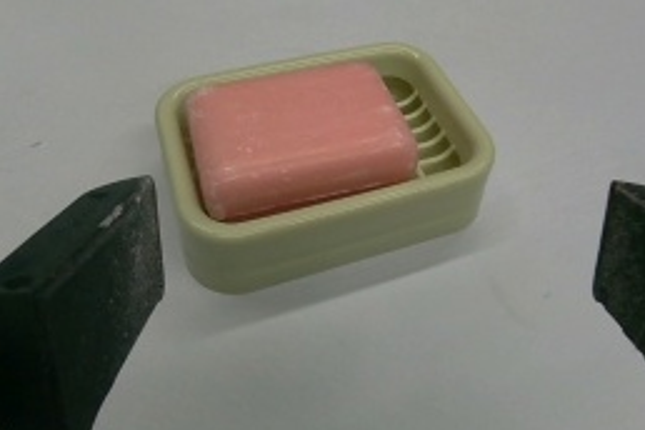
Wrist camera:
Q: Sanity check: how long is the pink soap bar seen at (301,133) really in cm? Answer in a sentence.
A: The physical length of the pink soap bar seen at (301,133) comes to roughly 7.4 cm.
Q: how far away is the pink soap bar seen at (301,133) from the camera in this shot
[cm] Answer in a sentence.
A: The distance from the camera to the pink soap bar seen at (301,133) is 18.8 cm.
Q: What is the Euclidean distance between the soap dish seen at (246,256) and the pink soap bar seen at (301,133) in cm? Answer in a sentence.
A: The vector from the soap dish seen at (246,256) to the pink soap bar seen at (301,133) has a length of 4.6 cm.
